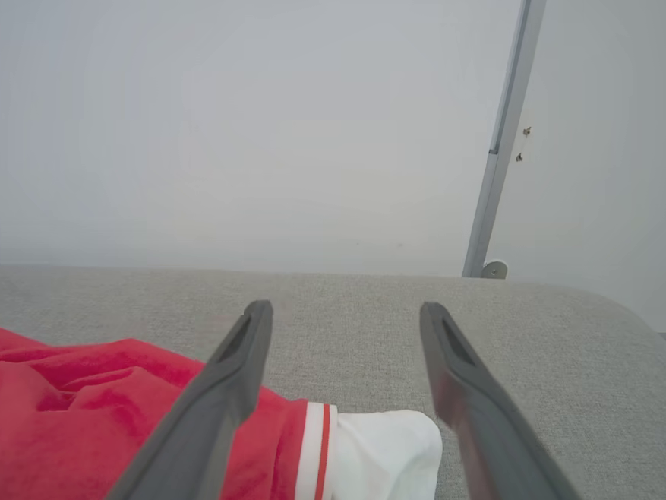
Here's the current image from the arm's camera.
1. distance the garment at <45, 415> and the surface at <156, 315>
18.2 centimetres
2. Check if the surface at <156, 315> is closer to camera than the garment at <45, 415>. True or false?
false
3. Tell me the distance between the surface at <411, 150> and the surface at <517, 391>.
33.2 centimetres
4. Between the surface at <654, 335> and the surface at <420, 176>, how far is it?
31.7 centimetres
